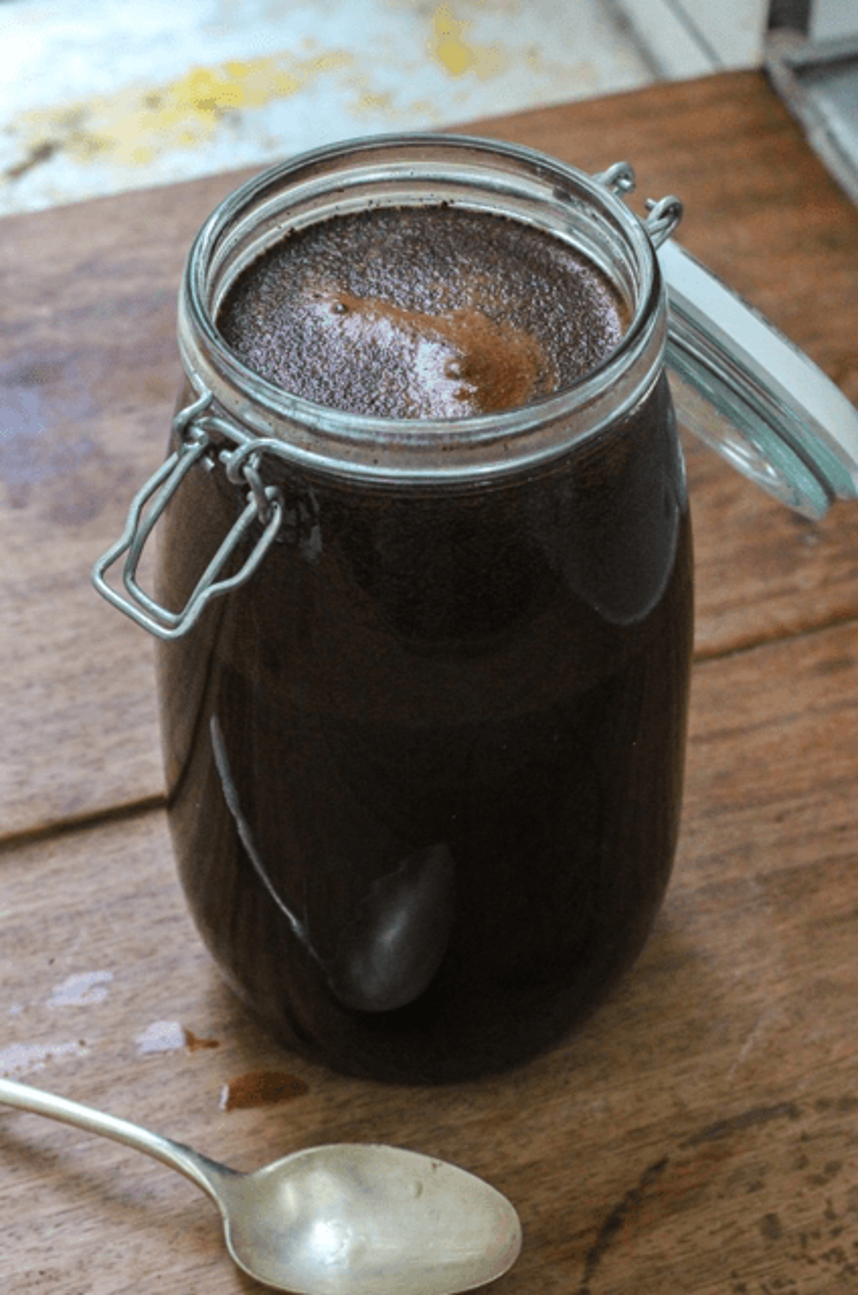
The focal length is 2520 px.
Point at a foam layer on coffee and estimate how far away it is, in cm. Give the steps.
Position in the image: (421, 312)
Edge pixels: (219, 316), (624, 312)
Span in the image = sqrt((624 - 219)**2 + (316 - 312)**2) = 405 px
True span ~ 8.9 cm
Depth = focal length * true span / span in the image = 2520 * 8.9 / 405 = 55.4 cm
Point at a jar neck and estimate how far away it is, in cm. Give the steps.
Position in the image: (421, 185)
Edge pixels: (179, 310), (660, 298)
Span in the image = sqrt((660 - 179)**2 + (310 - 298)**2) = 481 px
True span ~ 10.3 cm
Depth = focal length * true span / span in the image = 2520 * 10.3 / 481 = 54.0 cm
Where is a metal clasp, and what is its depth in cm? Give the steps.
Position in the image: (154, 508)
Edge pixels: (142, 626), (227, 425)
Span in the image = sqrt((227 - 142)**2 + (626 - 425)**2) = 218 px
True span ~ 4.4 cm
Depth = focal length * true span / span in the image = 2520 * 4.4 / 218 = 50.9 cm
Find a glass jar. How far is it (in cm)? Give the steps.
Position in the image: (419, 654)
Edge pixels: (419, 1075), (427, 136)
Span in the image = sqrt((427 - 419)**2 + (1075 - 136)**2) = 939 px
True span ~ 20.3 cm
Depth = focal length * true span / span in the image = 2520 * 20.3 / 939 = 54.5 cm
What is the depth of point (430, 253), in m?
0.57
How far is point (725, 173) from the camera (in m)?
0.86
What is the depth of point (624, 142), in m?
0.87
